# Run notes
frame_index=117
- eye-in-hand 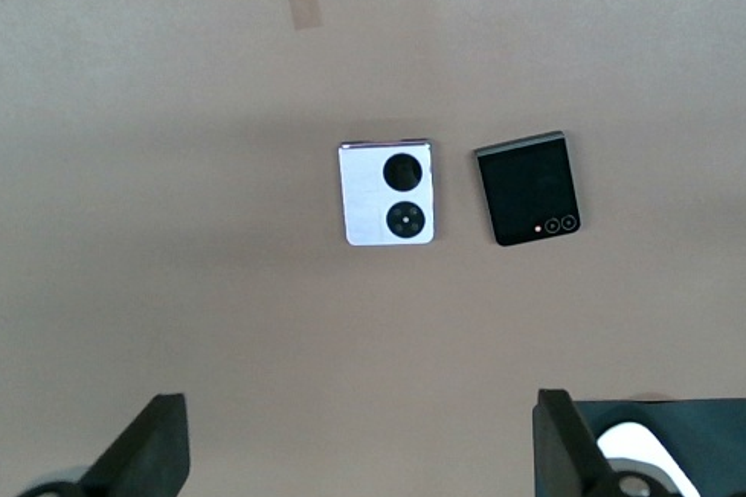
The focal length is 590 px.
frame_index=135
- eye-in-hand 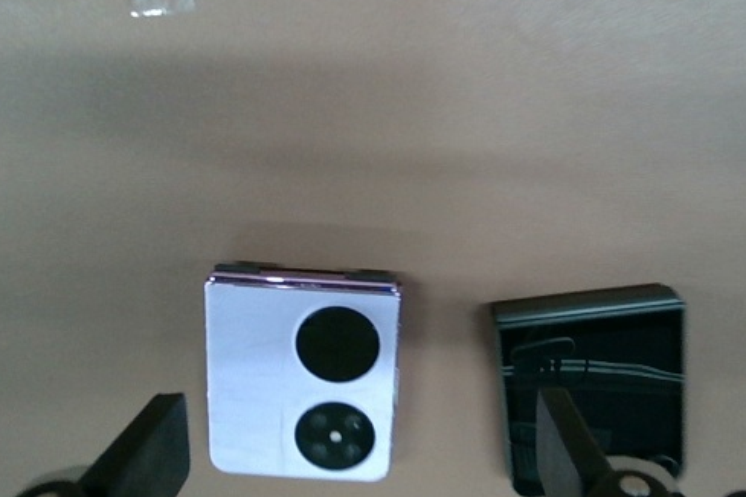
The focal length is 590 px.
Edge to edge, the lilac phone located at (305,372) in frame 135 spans 7.4 cm.
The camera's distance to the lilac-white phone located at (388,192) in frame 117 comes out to 48.3 cm.
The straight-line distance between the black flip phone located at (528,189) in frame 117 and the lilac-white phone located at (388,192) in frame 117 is 11.3 cm.
